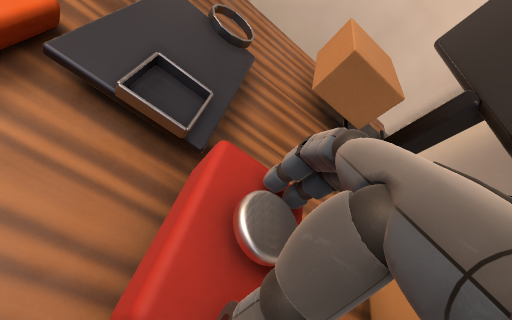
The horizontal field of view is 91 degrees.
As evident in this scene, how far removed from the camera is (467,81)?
1.252ft

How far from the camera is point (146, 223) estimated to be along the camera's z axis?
8.08 inches

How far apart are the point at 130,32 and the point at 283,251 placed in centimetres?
27.2

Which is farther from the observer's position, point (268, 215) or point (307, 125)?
point (307, 125)

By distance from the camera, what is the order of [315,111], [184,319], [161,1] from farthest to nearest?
[315,111] → [161,1] → [184,319]

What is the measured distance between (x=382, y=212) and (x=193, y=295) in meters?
0.102

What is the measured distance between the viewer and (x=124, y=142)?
228 millimetres

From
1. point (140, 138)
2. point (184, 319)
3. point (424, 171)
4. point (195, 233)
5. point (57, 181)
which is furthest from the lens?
point (140, 138)

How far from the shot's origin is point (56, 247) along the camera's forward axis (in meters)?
0.165

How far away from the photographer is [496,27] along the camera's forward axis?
0.392m

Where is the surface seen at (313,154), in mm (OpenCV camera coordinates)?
(30, -3, 132)

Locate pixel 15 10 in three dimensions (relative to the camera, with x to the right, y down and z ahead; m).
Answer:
(-0.189, -0.117, 0.197)

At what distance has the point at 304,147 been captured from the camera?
146 mm

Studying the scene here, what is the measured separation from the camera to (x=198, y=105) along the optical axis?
26.1 centimetres

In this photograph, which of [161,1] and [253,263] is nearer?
[253,263]

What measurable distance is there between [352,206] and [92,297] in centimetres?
17.9

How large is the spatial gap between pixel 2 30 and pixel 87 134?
0.094 metres

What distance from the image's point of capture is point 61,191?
182 mm

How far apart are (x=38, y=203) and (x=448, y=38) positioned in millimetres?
645

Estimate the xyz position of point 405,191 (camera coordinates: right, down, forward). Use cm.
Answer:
(3.6, 0.8, 6.1)

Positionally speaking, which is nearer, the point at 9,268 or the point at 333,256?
the point at 333,256

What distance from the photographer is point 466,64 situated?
0.399 m

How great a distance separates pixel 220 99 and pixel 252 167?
0.412ft
